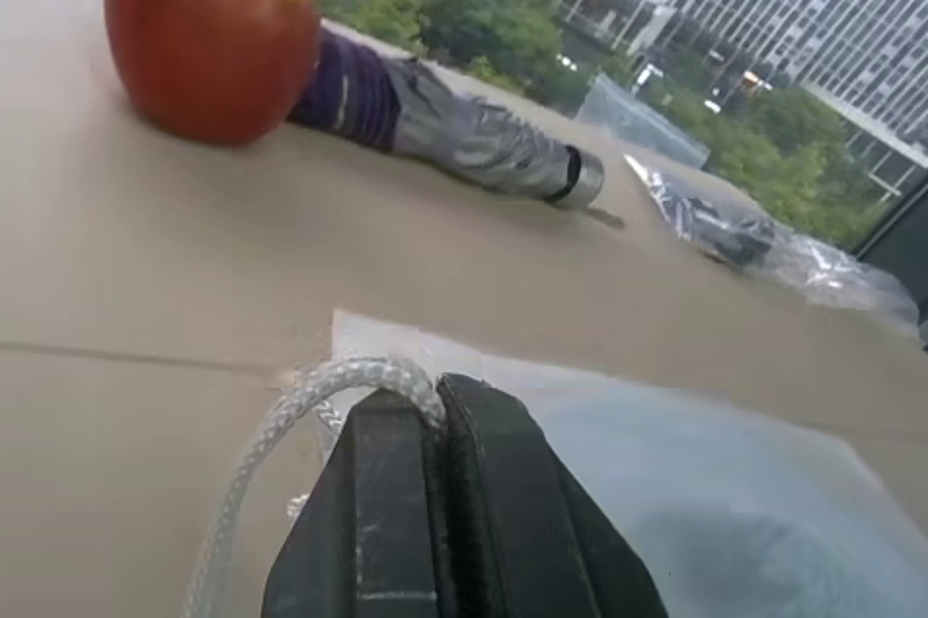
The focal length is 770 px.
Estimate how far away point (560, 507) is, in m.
0.068
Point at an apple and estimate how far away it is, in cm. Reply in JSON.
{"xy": [211, 20], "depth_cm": 26.1}
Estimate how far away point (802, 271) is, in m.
0.576
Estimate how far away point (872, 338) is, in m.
0.585
